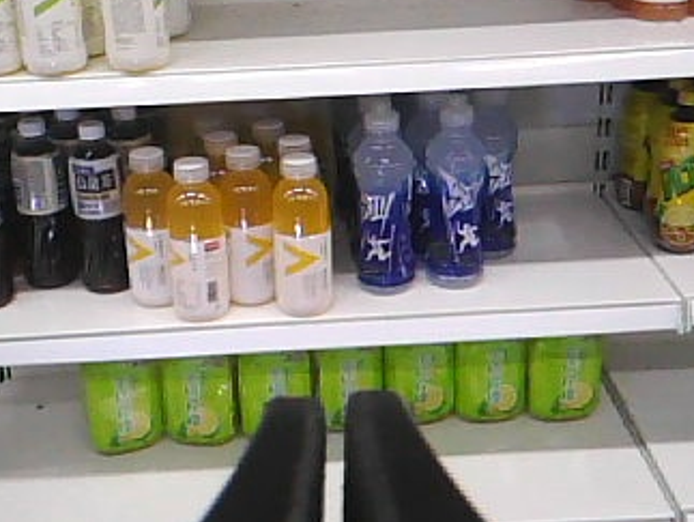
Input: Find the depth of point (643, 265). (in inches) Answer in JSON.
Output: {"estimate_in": 52.1}
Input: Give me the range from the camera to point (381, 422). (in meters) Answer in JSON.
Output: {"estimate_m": 0.113}
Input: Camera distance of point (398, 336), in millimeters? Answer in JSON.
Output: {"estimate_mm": 1239}
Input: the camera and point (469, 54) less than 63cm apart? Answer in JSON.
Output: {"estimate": false}
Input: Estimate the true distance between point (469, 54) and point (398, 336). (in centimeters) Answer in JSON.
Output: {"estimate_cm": 33.6}
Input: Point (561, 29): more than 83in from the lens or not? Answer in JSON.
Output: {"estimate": false}
